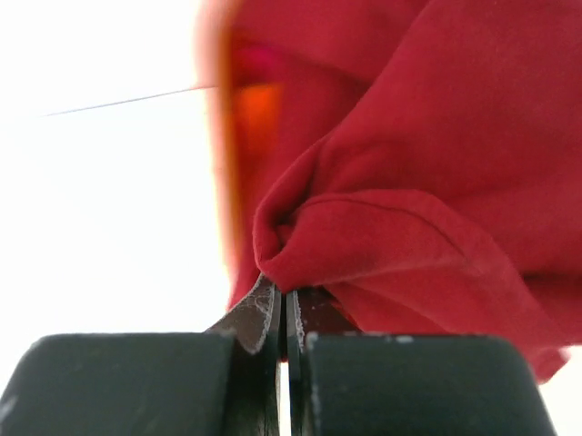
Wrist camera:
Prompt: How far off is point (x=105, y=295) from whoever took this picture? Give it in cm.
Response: 40.5 centimetres

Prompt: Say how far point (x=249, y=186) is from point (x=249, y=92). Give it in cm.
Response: 7.2 centimetres

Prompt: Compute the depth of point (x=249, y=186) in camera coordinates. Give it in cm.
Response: 25.8 centimetres

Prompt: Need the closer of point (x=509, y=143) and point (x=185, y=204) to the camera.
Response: point (x=509, y=143)

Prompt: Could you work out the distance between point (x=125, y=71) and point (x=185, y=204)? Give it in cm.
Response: 15.1 centimetres

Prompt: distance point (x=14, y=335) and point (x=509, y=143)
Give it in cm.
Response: 51.9 centimetres

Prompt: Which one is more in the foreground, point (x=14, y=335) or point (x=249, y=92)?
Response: point (x=249, y=92)

